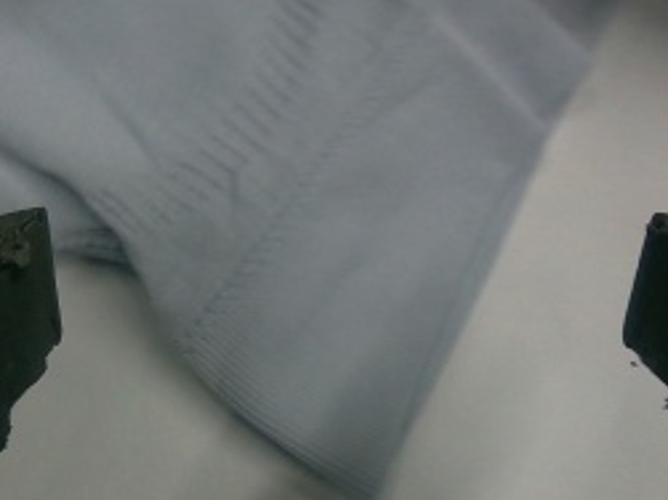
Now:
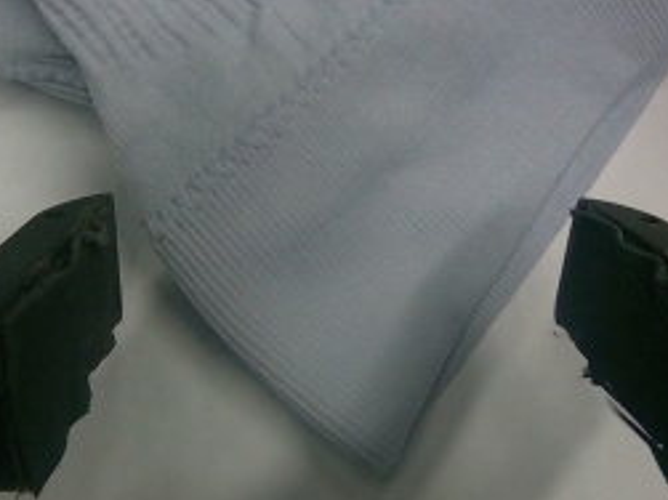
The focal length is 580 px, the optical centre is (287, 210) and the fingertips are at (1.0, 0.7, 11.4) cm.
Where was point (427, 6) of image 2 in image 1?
[353, 154]
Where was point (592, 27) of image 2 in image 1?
[473, 147]
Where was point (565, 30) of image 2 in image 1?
[454, 152]
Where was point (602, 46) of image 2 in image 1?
[484, 159]
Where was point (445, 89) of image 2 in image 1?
[377, 209]
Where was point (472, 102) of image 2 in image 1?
[397, 215]
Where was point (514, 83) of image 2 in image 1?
[425, 196]
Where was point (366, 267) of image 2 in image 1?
[340, 348]
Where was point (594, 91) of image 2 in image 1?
[484, 192]
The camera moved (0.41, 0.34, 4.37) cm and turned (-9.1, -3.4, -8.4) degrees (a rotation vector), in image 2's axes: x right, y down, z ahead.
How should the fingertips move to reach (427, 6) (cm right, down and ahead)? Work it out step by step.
Match in image 1: (353, 154)
Lens distortion: small
With the camera's turn undone = (353, 154) rotated by (9.1, 3.4, 8.4) degrees = (405, 71)
Disparity in y = 71 - 6 = 65 px
Pixels from centre = 71 - 210 = -139 px
Depth = (focal length * move down - pixels from centre * move ahead) / disparity = (580 * 0.34 - (-139) * 4.37) / 65 = (197.2 - (-607.43)) / 65 = 804.63 / 65 = 12.4 cm
Right of the camera = (x - centre x) * depth / focal length = (427 - 287) * 12.4 / 580 = 3.0 cm
Down from the camera = (y - centre y) * depth / focal length = (6 - 210) * 12.4 / 580 = -4.4 cm
Offset = (right, down, depth) - fingertips = (3.0, -4.4, 12.4) - (1.0, 0.7, 11.4) = (2.0, -5.1, 1.0) cm
Is that point where the fingertips would close? no
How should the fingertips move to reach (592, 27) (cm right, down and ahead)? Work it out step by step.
Match in image 1: (473, 147)
Lens distortion: small
With the camera's turn undone = (473, 147) rotated by (9.1, 3.4, 8.4) degrees = (532, 81)
Disparity in x = 532 - 592 = -60 px
Pixels from centre = 532 - 287 = 245 px
Depth = (focal length * move right - pixels from centre * move ahead) / disparity = (580 * 0.41 - 245 * 4.37) / (-60) = (237.8 - 1070.65) / (-60) = -832.85 / (-60) = 13.9 cm
Right of the camera = (x - centre x) * depth / focal length = (592 - 287) * 13.9 / 580 = 7.3 cm
Down from the camera = (y - centre y) * depth / focal length = (27 - 210) * 13.9 / 580 = -4.4 cm
Offset = (right, down, depth) - fingertips = (7.3, -4.4, 13.9) - (1.0, 0.7, 11.4) = (6.3, -5.1, 2.5) cm
Is that point where the fingertips would close? no
